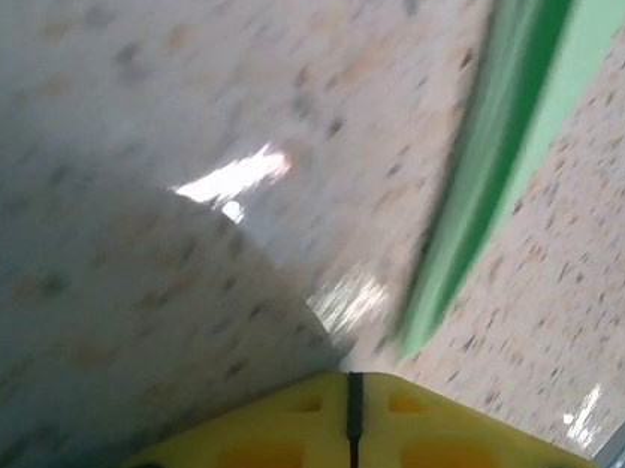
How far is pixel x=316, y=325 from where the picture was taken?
87 millimetres
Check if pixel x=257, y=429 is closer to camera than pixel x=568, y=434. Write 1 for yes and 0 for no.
1
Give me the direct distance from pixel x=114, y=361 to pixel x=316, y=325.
30 millimetres
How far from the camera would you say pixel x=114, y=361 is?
67 millimetres
